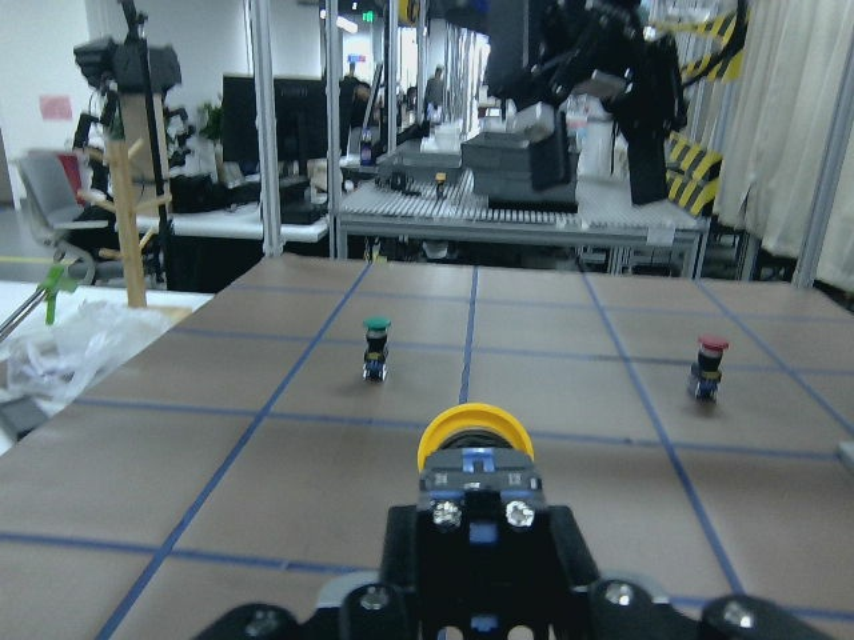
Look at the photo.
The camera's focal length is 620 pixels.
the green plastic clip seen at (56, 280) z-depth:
46.0 inches
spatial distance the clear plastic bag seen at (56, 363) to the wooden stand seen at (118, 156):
15.4 inches
